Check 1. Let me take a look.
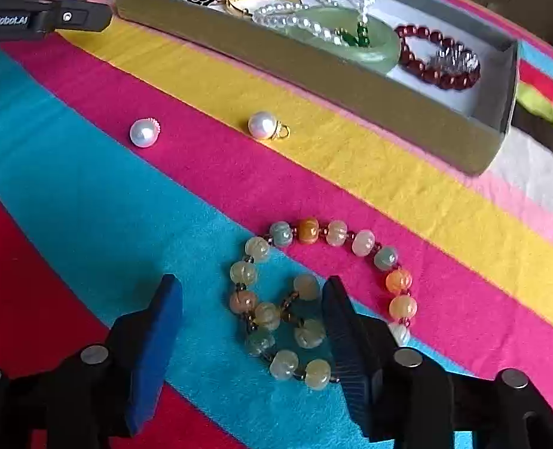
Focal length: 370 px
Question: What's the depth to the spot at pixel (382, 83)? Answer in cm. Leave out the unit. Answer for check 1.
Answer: 16.7

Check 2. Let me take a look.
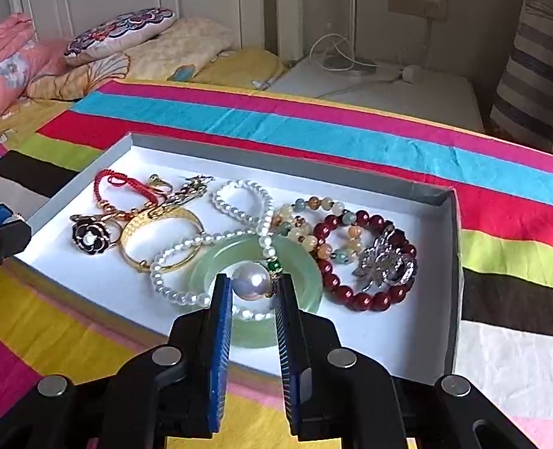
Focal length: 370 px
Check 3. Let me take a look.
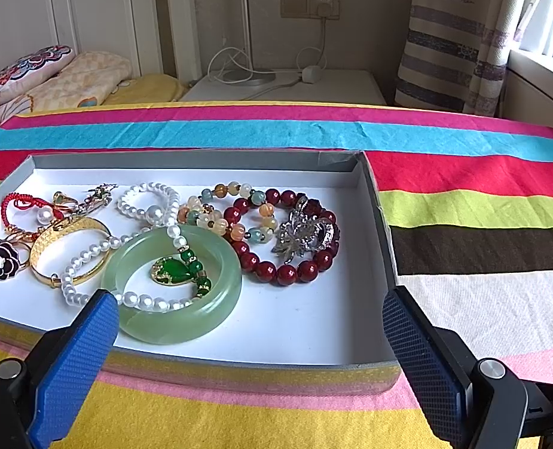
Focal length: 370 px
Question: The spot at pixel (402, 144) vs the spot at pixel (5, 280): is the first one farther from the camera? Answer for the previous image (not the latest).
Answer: yes

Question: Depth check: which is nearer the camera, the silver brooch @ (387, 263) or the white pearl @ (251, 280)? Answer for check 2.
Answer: white pearl

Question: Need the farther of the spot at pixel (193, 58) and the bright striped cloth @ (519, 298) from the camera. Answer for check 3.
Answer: spot at pixel (193, 58)

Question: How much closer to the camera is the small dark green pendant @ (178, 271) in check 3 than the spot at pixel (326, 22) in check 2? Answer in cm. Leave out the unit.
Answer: 78.9

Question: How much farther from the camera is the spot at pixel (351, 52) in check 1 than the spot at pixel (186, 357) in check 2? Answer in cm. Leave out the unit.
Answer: 12.0

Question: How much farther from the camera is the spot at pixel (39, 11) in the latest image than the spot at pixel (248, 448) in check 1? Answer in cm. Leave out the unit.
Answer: 83.4

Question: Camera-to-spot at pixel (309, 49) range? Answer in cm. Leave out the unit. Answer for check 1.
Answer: 17.8

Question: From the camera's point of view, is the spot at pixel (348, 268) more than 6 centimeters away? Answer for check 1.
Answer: yes

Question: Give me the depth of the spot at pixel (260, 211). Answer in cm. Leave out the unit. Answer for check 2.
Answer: 27.5

